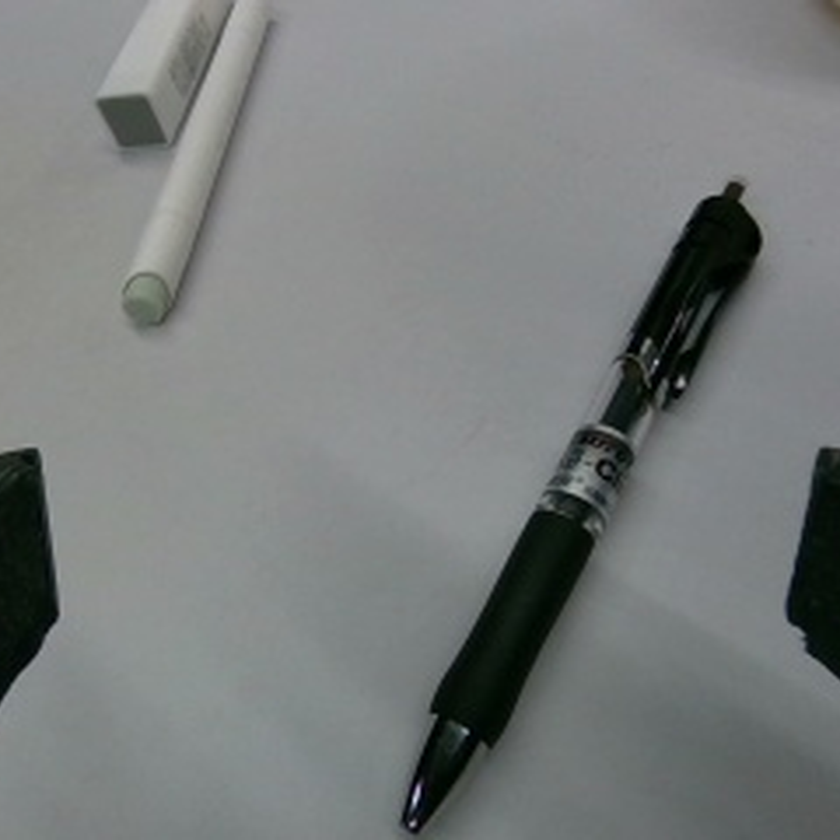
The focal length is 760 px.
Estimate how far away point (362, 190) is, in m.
0.204
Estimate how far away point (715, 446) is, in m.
0.140
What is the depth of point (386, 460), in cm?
15.3
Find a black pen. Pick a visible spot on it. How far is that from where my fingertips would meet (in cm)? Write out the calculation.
Where the fingertips would meet: pixel (408, 478), depth: about 11.2 cm
Black pen: pixel (712, 253), depth: about 15.7 cm
Ahead = object depth - fingertip depth = 15.7 - 11.2 = 4.5 cm
Right of the fingertips: about 6.7 cm
Down from the fingertips: about -4.3 cm
Straight-line distance = sqrt(ahead^2 + right^2 + down^2) = sqrt(4.5^2 + 6.7^2 + (-4.3)^2) = 9.1 cm
